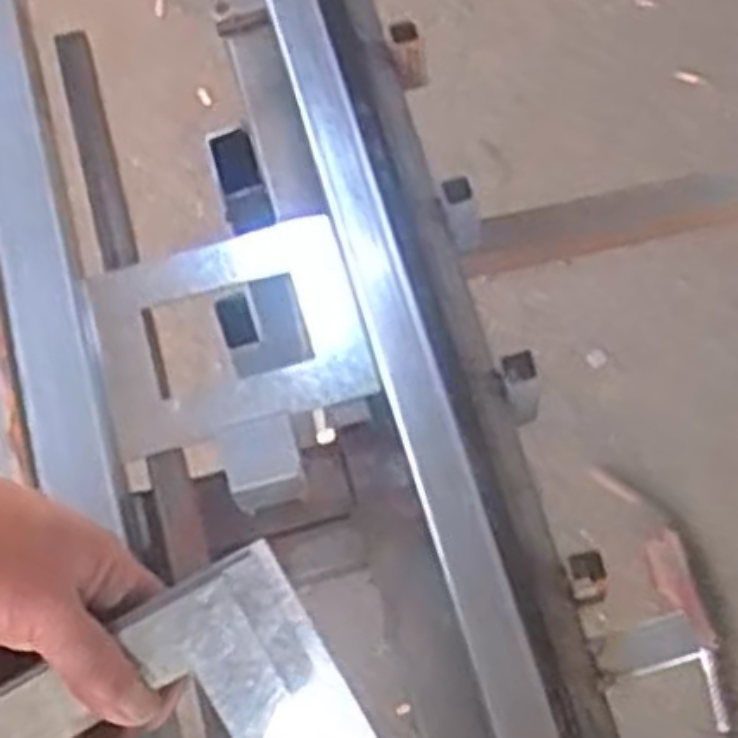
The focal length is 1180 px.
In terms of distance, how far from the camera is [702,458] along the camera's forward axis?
4.700ft

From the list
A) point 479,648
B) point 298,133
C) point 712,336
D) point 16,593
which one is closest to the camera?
point 16,593

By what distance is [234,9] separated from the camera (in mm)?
796

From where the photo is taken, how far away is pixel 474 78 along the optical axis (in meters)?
1.73

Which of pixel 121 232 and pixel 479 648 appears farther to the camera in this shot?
pixel 121 232

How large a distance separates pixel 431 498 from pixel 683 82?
1.21 m

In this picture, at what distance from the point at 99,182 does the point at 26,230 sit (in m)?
0.06

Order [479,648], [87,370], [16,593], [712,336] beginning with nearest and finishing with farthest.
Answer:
[16,593]
[479,648]
[87,370]
[712,336]

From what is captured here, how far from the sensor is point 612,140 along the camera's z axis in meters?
1.67

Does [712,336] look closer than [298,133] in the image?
No

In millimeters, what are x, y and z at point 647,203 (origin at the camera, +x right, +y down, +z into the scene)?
(191, -113, 812)

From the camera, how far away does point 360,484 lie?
0.67m

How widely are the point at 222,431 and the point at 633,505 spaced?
85.1cm

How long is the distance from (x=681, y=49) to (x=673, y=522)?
711 mm

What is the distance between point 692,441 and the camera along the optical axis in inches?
56.78

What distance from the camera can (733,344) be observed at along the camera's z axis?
1.50 m

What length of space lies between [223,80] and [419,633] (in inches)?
47.37

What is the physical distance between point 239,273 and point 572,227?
0.802 ft

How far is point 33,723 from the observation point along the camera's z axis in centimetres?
47.6

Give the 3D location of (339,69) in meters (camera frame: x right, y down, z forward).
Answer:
(-0.018, -0.184, 0.749)

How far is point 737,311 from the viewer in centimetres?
150.7

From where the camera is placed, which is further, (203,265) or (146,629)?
(203,265)

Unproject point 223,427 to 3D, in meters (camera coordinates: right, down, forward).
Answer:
(-0.081, 0.033, 0.664)
